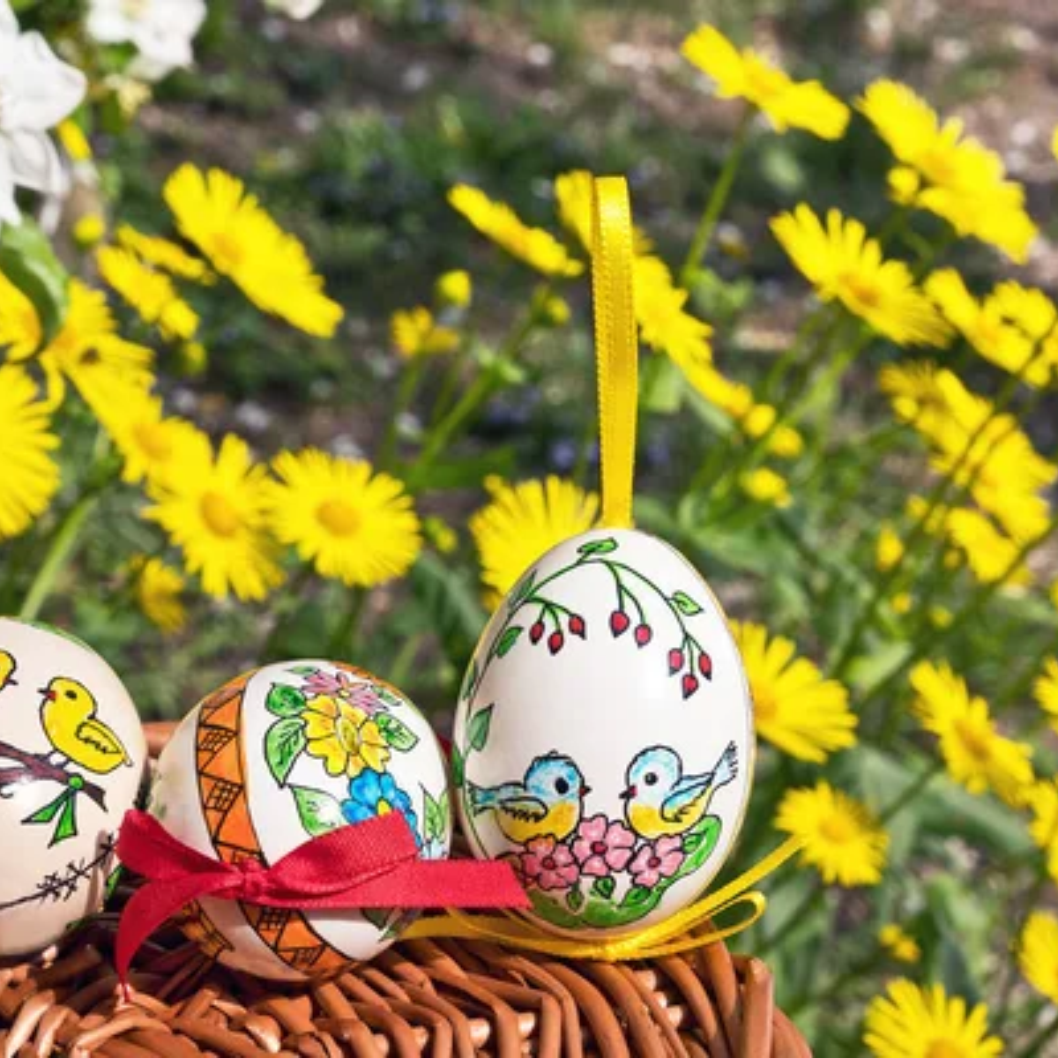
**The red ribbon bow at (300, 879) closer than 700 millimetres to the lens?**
Yes.

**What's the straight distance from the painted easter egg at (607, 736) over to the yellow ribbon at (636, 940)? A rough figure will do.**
40 millimetres.

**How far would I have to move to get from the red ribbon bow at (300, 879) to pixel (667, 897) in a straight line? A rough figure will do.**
62 millimetres.

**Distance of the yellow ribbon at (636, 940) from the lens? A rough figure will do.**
434 millimetres.

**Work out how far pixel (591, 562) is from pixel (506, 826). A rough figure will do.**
45 millimetres.

